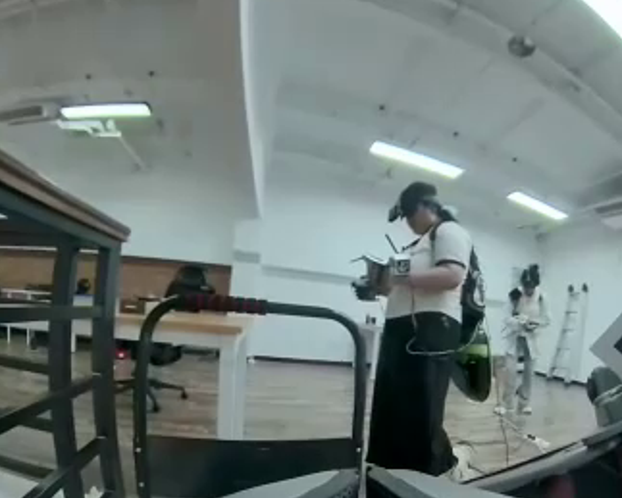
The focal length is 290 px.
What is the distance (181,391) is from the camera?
2168mm

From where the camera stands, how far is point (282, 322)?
439.0cm

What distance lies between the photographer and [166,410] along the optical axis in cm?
184.1

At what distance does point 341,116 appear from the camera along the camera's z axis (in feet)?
12.039

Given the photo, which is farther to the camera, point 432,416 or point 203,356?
point 203,356

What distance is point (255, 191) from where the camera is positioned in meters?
3.432

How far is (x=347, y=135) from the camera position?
13.309 feet

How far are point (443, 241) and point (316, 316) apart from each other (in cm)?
70.6

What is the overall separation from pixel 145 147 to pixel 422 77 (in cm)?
409.7

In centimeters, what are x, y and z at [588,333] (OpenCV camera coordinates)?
(486.4, 122.5, 361.2)

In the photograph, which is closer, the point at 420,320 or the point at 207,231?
the point at 420,320

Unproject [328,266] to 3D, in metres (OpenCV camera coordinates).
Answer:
(0.268, 0.265, 4.581)

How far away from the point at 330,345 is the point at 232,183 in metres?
2.977

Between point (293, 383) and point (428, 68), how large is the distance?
12.198 feet

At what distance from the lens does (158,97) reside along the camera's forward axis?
141.70 inches

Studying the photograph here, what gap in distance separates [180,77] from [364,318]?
13.735ft

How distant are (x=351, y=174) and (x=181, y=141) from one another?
8.828 feet

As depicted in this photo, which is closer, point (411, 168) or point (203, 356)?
point (203, 356)

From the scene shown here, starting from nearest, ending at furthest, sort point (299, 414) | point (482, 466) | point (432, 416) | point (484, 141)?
point (432, 416)
point (482, 466)
point (299, 414)
point (484, 141)

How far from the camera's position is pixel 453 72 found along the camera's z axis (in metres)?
2.782

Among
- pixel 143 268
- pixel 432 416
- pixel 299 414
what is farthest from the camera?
pixel 143 268

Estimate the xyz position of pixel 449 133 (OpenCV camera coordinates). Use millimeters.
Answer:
(1819, -1660, 3745)

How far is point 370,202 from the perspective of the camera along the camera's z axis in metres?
4.831
